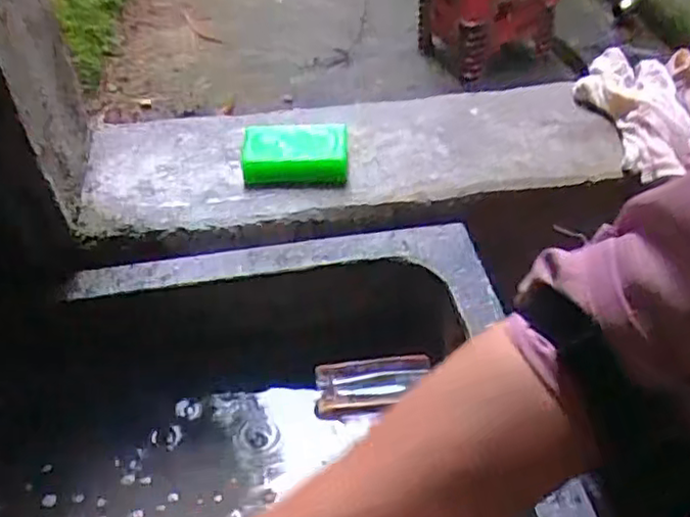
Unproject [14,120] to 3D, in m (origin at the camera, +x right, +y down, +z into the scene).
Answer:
(-0.262, -0.110, 0.527)

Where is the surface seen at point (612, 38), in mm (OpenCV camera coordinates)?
(1007, -828, 2548)

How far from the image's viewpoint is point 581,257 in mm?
298

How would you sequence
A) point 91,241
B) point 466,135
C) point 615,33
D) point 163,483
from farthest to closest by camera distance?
point 615,33
point 466,135
point 91,241
point 163,483

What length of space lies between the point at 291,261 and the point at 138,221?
0.160 m

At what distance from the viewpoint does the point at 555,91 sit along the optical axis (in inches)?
31.69

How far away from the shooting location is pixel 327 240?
653 mm

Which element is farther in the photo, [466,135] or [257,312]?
[466,135]

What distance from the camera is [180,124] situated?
0.752 m

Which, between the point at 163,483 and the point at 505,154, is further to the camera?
the point at 505,154

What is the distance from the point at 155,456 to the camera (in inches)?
23.32

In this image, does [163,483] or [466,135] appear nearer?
[163,483]

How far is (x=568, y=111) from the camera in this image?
0.768m

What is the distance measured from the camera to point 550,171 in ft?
2.252

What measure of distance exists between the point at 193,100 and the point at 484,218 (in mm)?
1937

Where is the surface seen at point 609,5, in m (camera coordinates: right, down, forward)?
(0.965, -0.922, 2.473)

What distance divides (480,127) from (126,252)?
40.5cm

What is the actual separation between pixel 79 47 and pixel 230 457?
2.448 m

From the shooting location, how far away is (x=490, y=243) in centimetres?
70.1

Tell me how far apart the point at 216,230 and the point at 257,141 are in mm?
101

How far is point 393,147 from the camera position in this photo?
0.728 m

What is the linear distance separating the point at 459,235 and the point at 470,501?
15.38 inches

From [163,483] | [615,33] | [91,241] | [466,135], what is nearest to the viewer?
[163,483]
